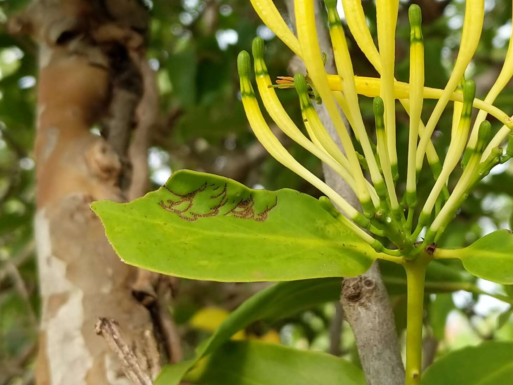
[INFO] the green leaf at (231,232) tip-to-tip length: 0.050 m
[INFO] range to the yellow tubular flower bud at (317,61): 0.160 m
[INFO] the green leaf at (231,232) physical width: 0.017 m
[INFO] distance from camera to the yellow flower bunch at (386,90): 0.164 m
